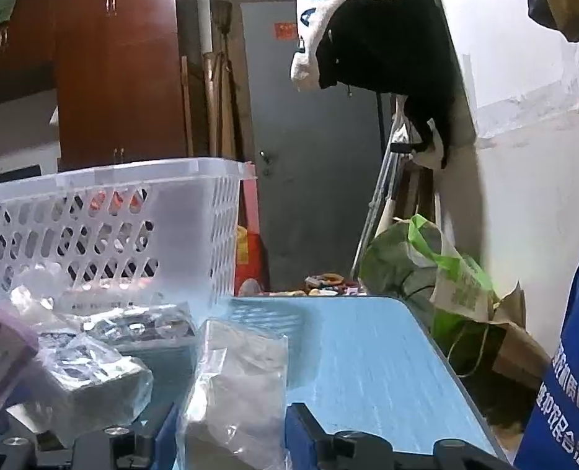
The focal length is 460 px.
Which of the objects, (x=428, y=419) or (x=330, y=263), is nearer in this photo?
(x=428, y=419)

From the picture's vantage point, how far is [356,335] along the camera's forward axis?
1.094ft

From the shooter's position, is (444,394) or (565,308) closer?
(444,394)

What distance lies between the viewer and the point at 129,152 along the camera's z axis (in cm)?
242.4

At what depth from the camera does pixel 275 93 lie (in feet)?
8.767

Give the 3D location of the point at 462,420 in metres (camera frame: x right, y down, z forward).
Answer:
(0.086, 0.086, 0.199)

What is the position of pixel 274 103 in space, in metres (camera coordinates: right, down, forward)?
(-0.077, -0.785, 2.682)

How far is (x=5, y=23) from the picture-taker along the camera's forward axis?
2338 millimetres

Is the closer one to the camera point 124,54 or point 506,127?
point 506,127

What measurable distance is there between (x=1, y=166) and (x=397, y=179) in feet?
9.146

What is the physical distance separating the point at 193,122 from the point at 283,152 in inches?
22.12

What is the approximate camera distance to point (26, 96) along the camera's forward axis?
111.83 inches

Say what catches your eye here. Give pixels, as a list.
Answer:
- clear-bagged pale packet (234, 409)

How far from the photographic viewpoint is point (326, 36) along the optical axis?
46.50 inches

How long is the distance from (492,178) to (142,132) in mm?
1912

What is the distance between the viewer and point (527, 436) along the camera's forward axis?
1.686 feet

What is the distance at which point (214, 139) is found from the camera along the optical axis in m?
2.718

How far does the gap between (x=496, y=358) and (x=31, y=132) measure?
3227 mm
